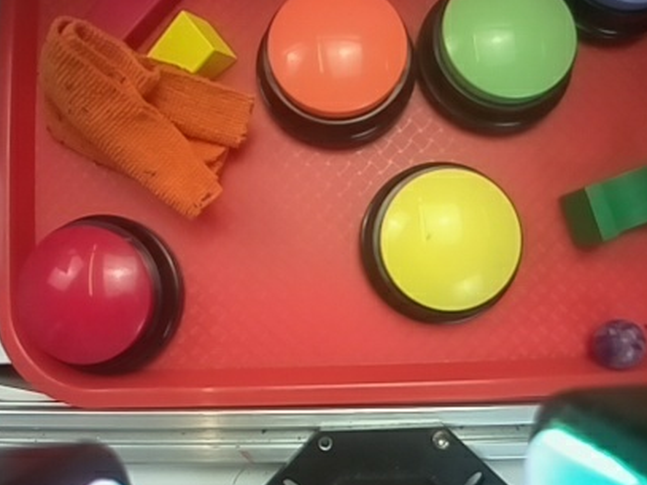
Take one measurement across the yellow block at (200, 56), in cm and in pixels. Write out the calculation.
Physical span ≈ 3.6 cm
Endpoints: (164, 29), (221, 72)
Span in pixels = √((221 − 164)² + (72 − 29)²) = 71 px
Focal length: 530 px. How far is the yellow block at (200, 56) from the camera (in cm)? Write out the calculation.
Depth = focal length × physical span ÷ span in pixels = 530 × 3.6 ÷ 71 = 26.9 cm
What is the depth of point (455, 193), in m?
0.265
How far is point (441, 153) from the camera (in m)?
0.295
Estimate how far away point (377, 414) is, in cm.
28.6
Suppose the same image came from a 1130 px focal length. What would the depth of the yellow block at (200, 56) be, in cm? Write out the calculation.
Depth = focal length × physical span ÷ span in pixels = 1130 × 3.6 ÷ 71 = 57.3 cm
